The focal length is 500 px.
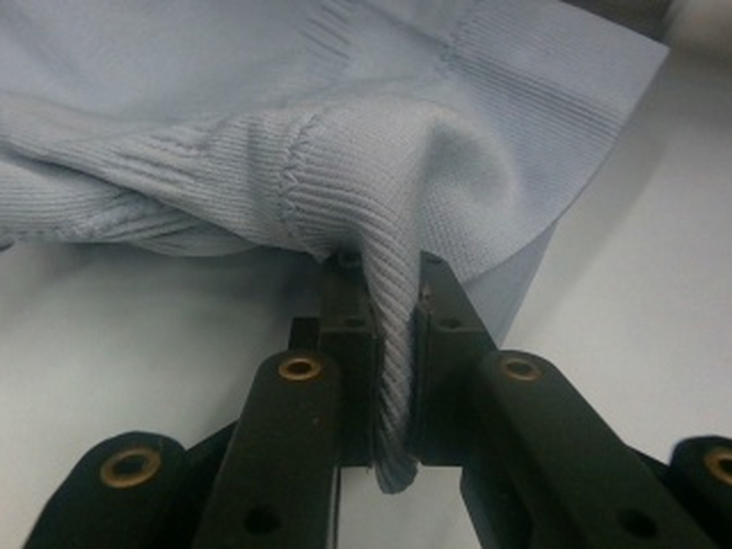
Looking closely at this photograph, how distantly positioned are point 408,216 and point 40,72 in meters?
0.115

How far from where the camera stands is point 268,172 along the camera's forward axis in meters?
0.097

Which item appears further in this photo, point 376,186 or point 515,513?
point 376,186

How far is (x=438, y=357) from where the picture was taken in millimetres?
81

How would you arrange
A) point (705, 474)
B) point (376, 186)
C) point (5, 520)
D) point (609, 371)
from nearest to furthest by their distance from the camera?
point (705, 474), point (376, 186), point (5, 520), point (609, 371)

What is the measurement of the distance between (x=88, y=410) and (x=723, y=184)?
22.3 cm

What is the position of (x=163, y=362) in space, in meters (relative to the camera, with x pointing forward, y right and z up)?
(0.142, -0.059, -0.026)

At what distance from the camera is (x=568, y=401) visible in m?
0.067

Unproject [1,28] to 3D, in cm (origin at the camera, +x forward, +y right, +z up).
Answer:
(13.1, -10.2, 6.9)

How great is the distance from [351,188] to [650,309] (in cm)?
11.6

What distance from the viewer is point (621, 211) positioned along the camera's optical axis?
176mm

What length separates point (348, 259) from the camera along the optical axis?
0.345 ft

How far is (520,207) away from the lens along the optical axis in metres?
0.144

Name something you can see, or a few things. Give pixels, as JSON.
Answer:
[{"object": "garment", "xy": [193, 126]}]

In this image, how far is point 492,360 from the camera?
0.076 metres

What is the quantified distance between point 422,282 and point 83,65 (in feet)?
0.387

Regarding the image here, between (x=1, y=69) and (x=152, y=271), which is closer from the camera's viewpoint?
(x=1, y=69)

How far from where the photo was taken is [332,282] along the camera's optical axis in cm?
9.5
